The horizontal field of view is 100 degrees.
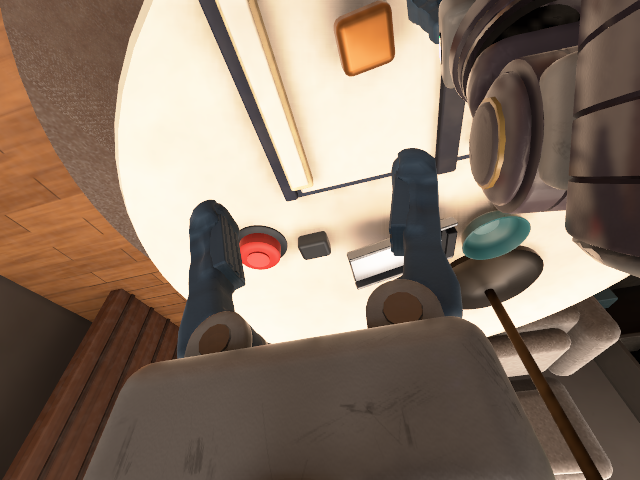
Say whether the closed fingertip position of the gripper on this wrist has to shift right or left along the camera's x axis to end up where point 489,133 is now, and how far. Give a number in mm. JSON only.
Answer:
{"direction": "right", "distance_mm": 72}

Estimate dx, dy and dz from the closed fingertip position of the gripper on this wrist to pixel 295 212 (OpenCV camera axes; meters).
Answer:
(-0.040, -0.030, 0.374)

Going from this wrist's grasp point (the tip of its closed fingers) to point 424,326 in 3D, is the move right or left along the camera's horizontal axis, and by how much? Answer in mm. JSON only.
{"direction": "right", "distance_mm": 23}

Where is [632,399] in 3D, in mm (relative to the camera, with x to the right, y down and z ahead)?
(1886, 963, 1617)

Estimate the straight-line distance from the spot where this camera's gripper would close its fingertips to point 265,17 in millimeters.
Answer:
255

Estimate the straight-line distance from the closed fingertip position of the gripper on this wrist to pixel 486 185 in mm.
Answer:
79

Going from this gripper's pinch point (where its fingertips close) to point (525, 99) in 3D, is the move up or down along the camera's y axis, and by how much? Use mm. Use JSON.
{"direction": "up", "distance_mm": 28}

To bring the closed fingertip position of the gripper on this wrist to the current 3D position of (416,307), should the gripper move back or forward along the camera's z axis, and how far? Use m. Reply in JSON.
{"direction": "back", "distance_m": 0.058}

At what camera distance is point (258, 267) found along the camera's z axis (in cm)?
54.7

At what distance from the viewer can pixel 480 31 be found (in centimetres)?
13.5

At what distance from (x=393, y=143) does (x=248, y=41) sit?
213 millimetres

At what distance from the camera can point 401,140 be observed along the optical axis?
37.0cm

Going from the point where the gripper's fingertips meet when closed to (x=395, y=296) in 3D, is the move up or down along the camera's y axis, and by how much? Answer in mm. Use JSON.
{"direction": "down", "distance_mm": 35}

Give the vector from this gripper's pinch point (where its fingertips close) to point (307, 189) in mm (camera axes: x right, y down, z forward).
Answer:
(-15, -59, 301)

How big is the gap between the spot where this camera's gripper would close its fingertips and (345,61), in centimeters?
20.7

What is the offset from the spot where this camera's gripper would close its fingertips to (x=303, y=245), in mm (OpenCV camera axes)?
(-27, 31, 398)

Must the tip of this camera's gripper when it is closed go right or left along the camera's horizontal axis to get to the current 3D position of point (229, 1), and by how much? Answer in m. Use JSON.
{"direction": "left", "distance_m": 0.076}

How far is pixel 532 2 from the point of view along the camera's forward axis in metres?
0.120

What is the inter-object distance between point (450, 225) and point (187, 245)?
503 millimetres

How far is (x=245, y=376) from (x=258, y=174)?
0.416 m
